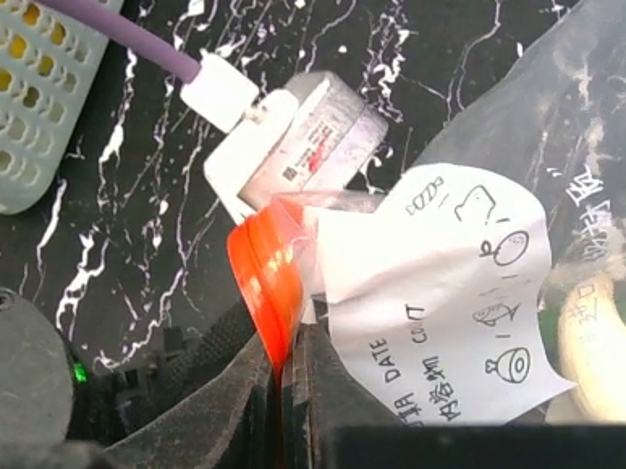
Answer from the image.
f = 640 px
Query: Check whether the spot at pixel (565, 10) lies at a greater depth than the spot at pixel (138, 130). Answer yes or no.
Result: no
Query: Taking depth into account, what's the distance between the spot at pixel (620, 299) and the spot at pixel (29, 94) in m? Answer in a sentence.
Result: From the spot at pixel (620, 299) to the spot at pixel (29, 94) it is 0.362 metres.
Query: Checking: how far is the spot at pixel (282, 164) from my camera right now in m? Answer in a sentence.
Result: Relative to the camera, the spot at pixel (282, 164) sits at a depth of 0.176 metres.
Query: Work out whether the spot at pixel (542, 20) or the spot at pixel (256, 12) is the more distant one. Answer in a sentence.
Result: Of the two, the spot at pixel (542, 20) and the spot at pixel (256, 12), the farther is the spot at pixel (256, 12).
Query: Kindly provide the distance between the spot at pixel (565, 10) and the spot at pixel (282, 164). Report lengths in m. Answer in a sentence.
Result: The straight-line distance between the spot at pixel (565, 10) and the spot at pixel (282, 164) is 0.230 metres.
